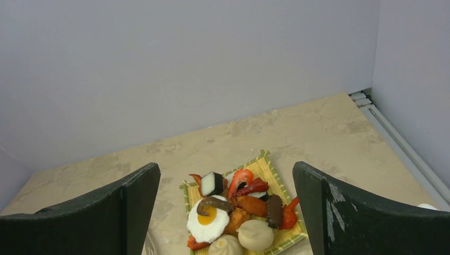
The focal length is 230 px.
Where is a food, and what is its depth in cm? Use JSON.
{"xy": [255, 236], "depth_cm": 37.1}
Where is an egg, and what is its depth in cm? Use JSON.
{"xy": [205, 226], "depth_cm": 41.3}
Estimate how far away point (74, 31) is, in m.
0.546
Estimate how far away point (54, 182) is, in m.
0.755
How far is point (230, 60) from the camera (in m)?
0.595
